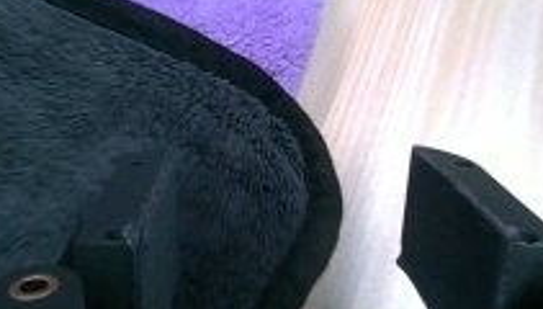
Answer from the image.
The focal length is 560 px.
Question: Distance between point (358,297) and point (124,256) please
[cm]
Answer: About 8 cm, straight-line.

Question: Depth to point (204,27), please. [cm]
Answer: That's 13 cm.

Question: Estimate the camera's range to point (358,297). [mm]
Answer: The camera is 136 mm from point (358,297).

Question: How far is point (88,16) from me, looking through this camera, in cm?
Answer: It's about 12 cm away.

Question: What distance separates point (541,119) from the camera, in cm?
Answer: It's about 17 cm away.

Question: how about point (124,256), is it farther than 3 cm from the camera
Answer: Yep.

